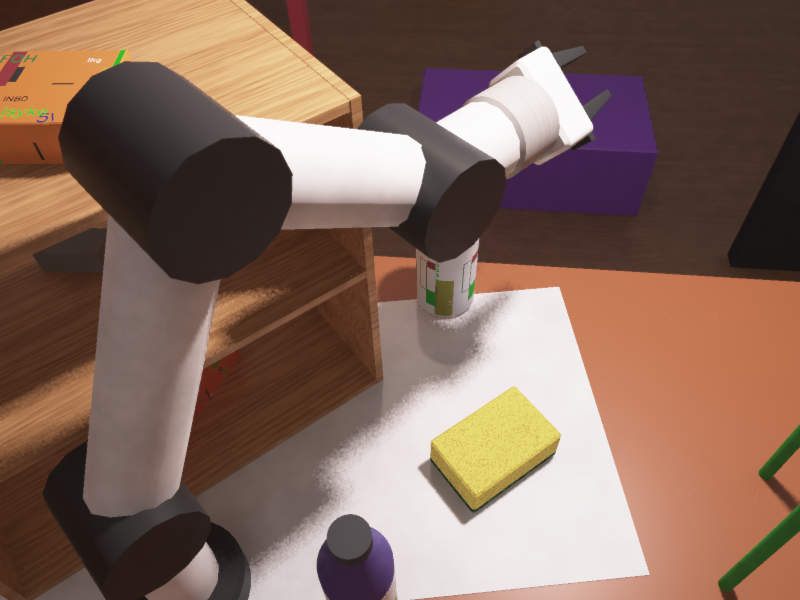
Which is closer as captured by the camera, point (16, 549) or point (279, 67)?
point (279, 67)

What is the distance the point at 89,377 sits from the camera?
1.715ft

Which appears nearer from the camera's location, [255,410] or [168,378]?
[168,378]

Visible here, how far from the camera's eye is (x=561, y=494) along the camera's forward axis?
641 millimetres

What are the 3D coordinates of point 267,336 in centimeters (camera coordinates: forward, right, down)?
(75.4, -14.6, 4.0)

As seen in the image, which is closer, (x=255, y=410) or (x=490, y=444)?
(x=490, y=444)

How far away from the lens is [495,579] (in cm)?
59.4

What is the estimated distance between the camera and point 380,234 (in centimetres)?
197.8

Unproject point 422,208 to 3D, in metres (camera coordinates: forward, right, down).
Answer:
(0.416, 0.014, -0.056)

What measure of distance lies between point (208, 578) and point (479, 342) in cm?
36.2

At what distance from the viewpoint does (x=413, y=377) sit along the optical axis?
726mm

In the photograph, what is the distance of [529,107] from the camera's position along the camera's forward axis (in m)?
0.48

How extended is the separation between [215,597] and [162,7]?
472mm

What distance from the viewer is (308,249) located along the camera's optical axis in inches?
23.70

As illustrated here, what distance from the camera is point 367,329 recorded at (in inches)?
25.97

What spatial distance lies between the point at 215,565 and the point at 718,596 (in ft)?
1.39

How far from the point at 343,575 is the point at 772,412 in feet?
1.57
